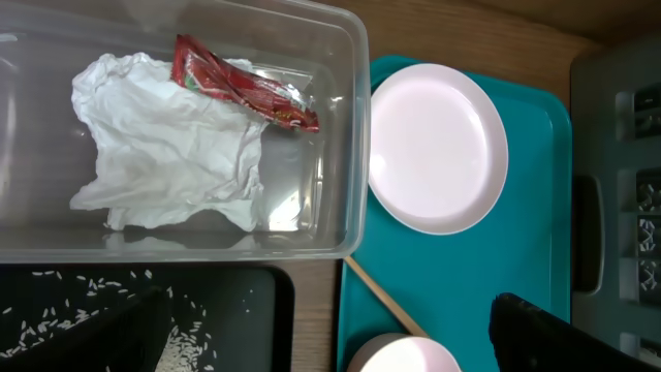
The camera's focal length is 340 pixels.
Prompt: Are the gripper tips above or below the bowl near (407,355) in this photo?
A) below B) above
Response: B) above

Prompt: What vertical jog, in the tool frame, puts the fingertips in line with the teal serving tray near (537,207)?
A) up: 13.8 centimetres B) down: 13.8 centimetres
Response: B) down: 13.8 centimetres

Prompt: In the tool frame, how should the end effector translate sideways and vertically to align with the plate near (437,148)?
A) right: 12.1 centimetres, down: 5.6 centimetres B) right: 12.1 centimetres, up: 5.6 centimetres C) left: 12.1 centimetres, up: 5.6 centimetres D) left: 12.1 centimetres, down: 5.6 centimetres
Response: A) right: 12.1 centimetres, down: 5.6 centimetres

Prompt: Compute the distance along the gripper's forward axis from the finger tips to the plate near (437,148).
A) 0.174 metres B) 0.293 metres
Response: B) 0.293 metres

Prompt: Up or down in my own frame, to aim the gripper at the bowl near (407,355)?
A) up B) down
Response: B) down

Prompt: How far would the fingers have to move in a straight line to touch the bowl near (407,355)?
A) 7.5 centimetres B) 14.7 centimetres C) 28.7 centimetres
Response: C) 28.7 centimetres

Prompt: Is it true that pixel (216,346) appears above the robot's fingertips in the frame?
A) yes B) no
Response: B) no

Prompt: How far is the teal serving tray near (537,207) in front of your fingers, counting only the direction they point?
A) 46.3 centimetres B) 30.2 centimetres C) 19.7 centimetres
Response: B) 30.2 centimetres

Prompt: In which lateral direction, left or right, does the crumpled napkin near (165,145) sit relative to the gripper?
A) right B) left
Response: B) left

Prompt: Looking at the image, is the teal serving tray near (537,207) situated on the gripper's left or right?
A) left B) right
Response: B) right

